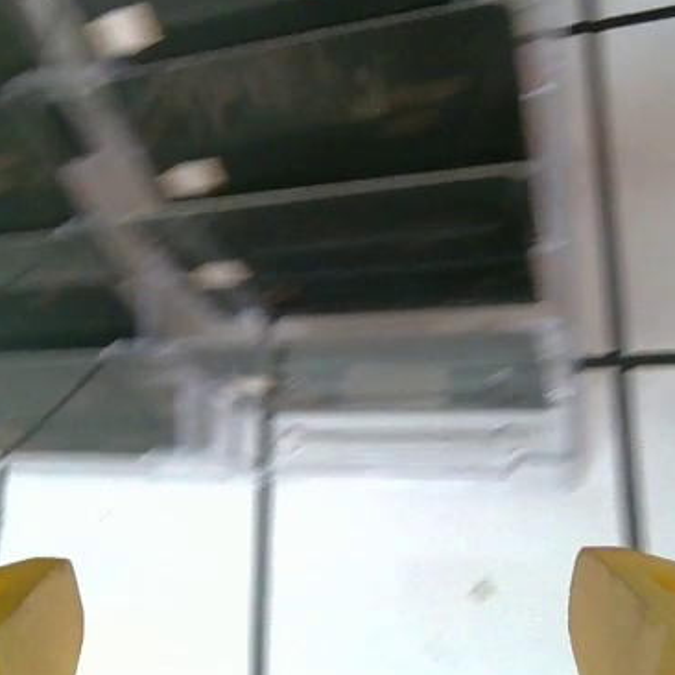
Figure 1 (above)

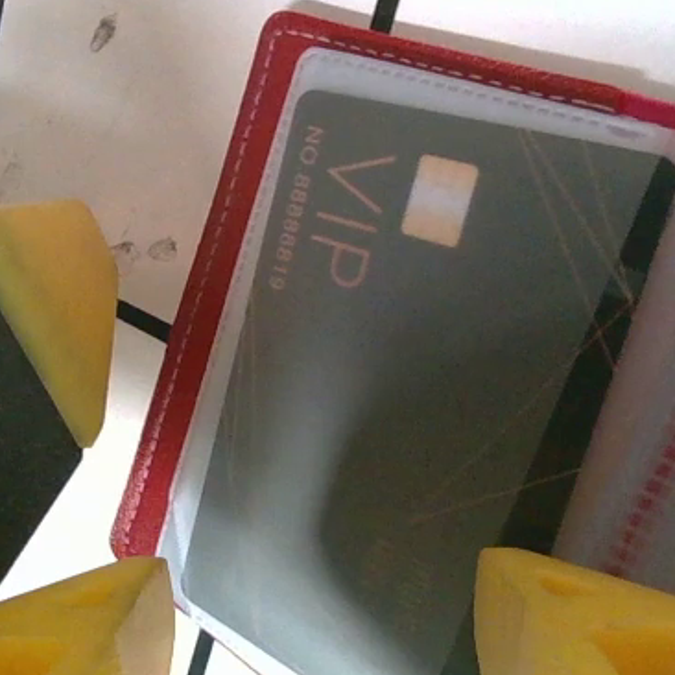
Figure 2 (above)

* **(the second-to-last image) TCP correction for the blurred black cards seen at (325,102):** 0.1 inches right, 1.9 inches up
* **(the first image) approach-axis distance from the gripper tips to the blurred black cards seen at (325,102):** 3.1 inches
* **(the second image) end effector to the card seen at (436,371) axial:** 0.6 inches
